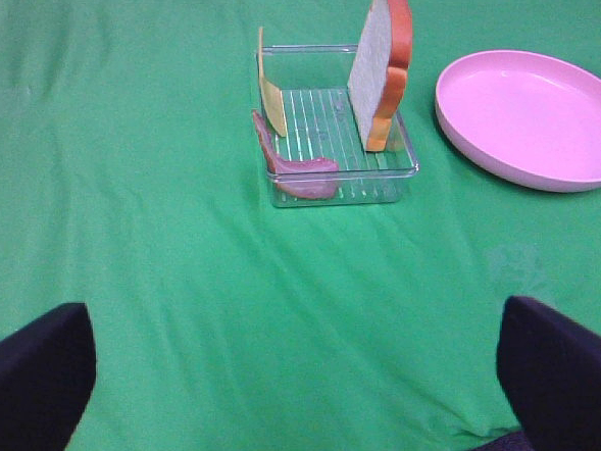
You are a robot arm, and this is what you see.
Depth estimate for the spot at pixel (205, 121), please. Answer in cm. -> Roughly 52.2 cm.
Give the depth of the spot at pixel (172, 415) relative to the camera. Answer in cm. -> Roughly 34.4 cm.
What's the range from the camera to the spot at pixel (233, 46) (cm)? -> Roughly 60.5 cm.
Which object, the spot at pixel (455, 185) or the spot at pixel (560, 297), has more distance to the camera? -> The spot at pixel (455, 185).
